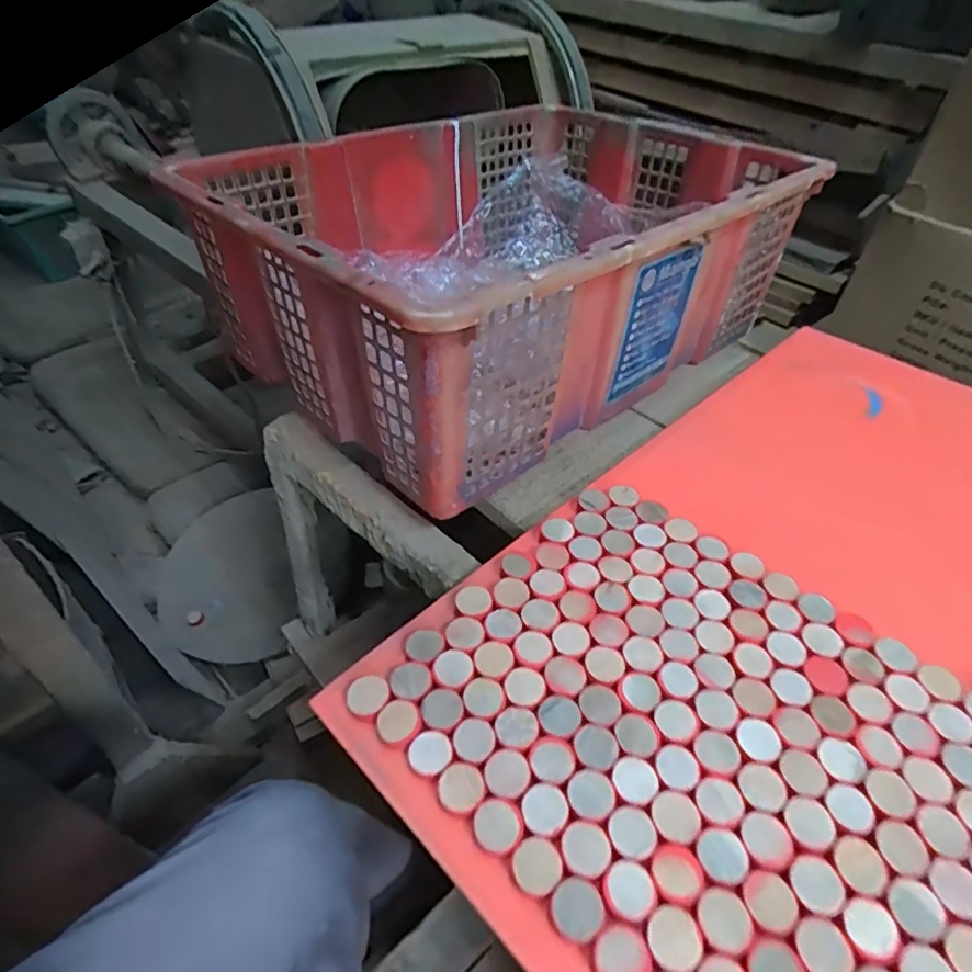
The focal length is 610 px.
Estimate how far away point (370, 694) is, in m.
0.32
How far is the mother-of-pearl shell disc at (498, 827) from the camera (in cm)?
28.0
